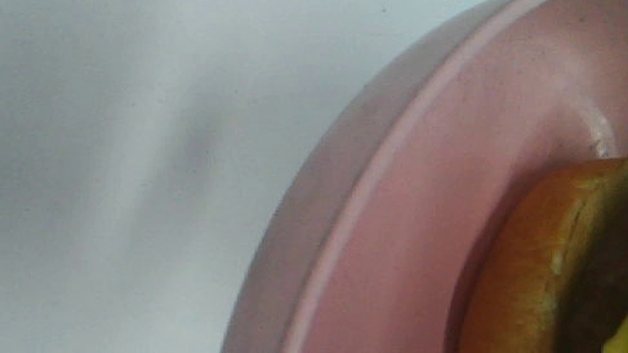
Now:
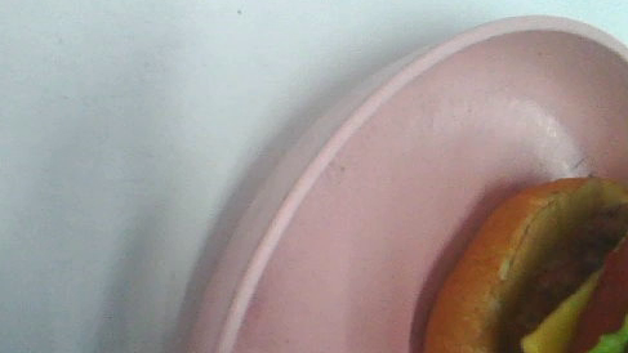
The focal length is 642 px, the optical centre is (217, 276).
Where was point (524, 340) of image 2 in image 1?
moved
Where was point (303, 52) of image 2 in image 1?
out of view
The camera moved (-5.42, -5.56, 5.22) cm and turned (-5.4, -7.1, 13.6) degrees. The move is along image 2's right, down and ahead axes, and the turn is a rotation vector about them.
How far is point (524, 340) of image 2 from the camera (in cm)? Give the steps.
Match in image 1: it moved, so can't triangulate
Estimated depth ≈ 15.5 cm
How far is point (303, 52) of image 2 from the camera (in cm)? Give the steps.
Match in image 1: out of view, so can't triangulate
Estimated depth ≈ 16.4 cm
